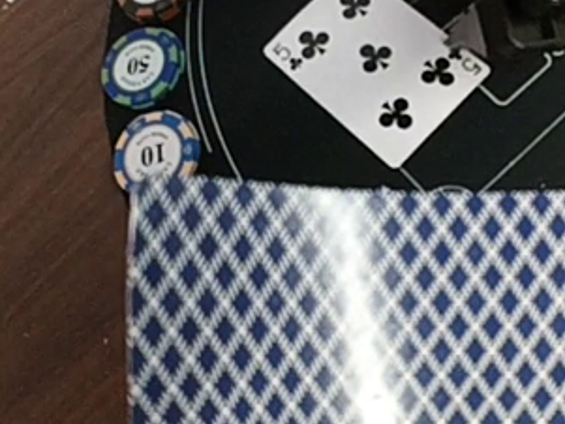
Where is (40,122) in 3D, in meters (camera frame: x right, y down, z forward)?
(-0.126, -0.043, 0.310)

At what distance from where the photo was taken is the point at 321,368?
0.067 meters

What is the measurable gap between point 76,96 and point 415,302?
27.6 cm

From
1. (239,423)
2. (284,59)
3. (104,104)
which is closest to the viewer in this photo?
(239,423)

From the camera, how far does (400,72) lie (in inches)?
10.45

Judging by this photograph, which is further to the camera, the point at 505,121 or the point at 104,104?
the point at 104,104

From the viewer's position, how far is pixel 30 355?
28.1 centimetres

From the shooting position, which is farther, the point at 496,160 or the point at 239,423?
the point at 496,160

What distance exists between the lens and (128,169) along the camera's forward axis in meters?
0.275

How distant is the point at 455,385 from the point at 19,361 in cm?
26.5

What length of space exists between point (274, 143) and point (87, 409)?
14.6 centimetres

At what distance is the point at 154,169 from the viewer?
10.70 inches

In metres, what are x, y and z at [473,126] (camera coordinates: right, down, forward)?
(0.079, -0.035, 0.252)

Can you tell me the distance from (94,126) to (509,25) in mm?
203

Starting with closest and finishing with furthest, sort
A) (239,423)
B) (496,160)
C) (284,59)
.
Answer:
1. (239,423)
2. (496,160)
3. (284,59)

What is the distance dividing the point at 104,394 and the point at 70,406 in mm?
19

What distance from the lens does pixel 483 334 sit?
6.7 cm

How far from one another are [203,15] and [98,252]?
12.3cm

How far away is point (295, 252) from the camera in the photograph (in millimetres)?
69

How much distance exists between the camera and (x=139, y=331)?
0.068 meters

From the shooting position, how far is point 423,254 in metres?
0.069

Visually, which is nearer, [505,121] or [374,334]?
[374,334]

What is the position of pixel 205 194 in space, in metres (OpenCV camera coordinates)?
(-0.008, -0.002, 0.069)
